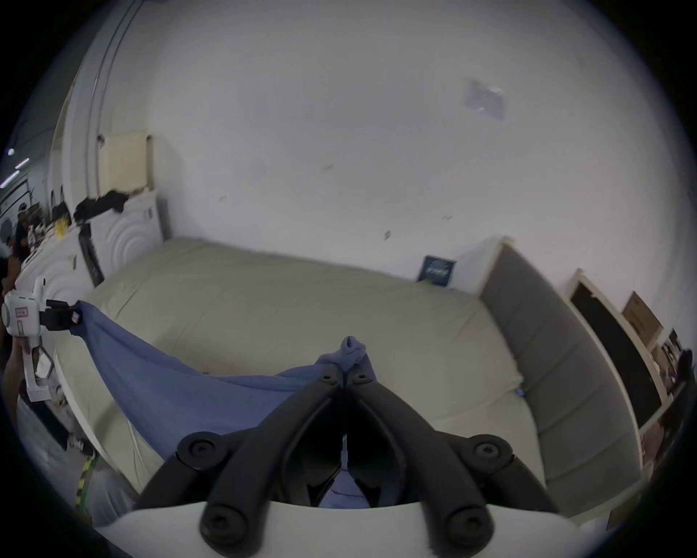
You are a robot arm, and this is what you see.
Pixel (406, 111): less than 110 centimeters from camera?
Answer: yep
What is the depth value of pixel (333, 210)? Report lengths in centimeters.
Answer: The depth is 96.6 centimeters.
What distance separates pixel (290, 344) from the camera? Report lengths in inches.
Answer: The depth is 24.3 inches.
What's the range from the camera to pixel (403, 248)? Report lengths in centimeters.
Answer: Roughly 100.4 centimeters from the viewpoint.
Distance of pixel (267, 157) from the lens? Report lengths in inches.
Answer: That's 34.2 inches.
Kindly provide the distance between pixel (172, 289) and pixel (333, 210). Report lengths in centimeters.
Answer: Approximately 86.0 centimeters.
